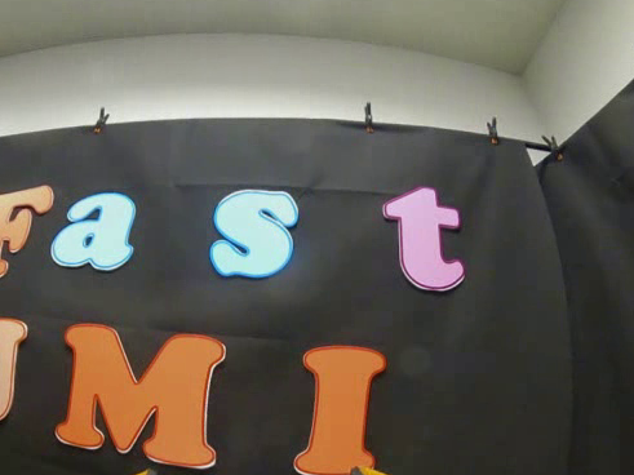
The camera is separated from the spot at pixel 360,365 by 0.723 m.
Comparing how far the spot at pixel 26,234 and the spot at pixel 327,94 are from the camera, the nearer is the spot at pixel 26,234.
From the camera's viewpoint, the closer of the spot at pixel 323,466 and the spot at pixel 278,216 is the spot at pixel 323,466.
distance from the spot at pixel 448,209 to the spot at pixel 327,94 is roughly 1.189 m
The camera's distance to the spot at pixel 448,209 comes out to 0.904 m.
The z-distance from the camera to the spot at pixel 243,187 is 0.904 m.
